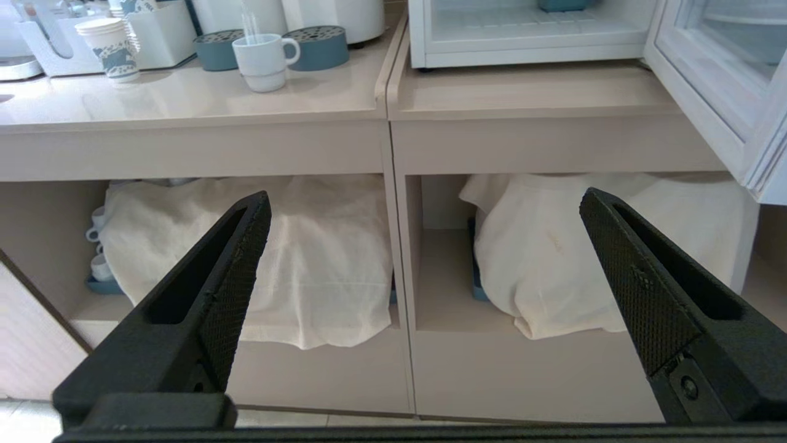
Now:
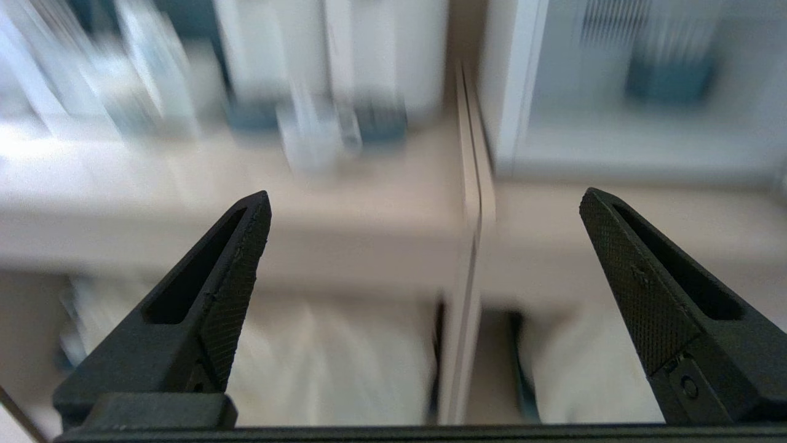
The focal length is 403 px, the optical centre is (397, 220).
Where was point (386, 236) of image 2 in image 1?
[320, 123]
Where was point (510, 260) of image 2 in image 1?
[419, 135]
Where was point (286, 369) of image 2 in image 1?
[271, 266]
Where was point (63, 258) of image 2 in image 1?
[75, 171]
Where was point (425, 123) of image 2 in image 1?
[368, 45]
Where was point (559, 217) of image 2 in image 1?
[456, 97]
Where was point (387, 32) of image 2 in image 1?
out of view
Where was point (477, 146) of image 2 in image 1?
[401, 52]
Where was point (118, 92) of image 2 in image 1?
[101, 34]
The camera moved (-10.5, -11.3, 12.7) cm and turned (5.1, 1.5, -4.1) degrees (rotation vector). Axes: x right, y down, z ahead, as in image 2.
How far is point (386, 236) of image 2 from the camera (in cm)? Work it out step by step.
In image 1: (320, 123)
Lens distortion: small
Without the rotation = (320, 123) rotated by (-5.1, -1.5, 4.1) degrees = (316, 154)
Disparity in y = 154 - 236 = -82 px
Pixels from centre = 154 - 220 = -66 px
Depth = (focal length * move down - pixels from centre * move ahead) / disparity = (403 * (-11.3) - (-66) * 12.7) / (-82) = (-4553.9 - (-838.2)) / (-82) = -3715.7 / (-82) = 45.3 cm
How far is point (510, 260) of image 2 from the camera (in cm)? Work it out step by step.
In image 1: (419, 135)
Lens distortion: small
Without the rotation = (419, 135) rotated by (-5.1, -1.5, 4.1) degrees = (413, 173)
Disparity in x = 413 - 510 = -97 px
Pixels from centre = 413 - 397 = 16 px
Depth = (focal length * move right - pixels from centre * move ahead) / disparity = (403 * (-10.5) - 16 * 12.7) / (-97) = (-4231.5 - 203.2) / (-97) = -4434.7 / (-97) = 45.7 cm
